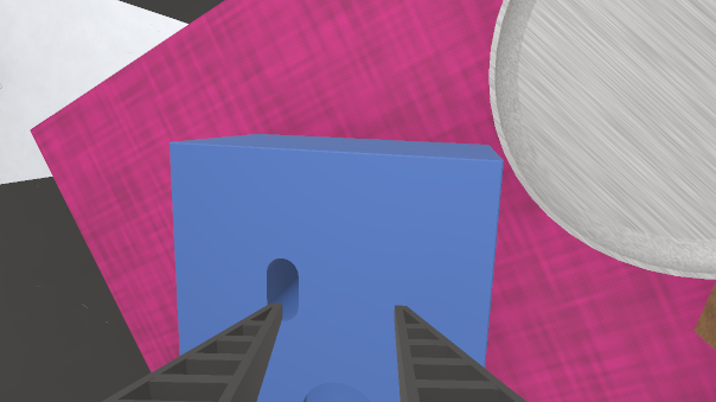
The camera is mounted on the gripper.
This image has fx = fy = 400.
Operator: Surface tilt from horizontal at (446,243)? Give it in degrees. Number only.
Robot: 0
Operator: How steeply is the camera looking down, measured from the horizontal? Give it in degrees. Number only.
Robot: 71
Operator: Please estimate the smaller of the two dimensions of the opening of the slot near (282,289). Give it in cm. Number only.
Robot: 1.4
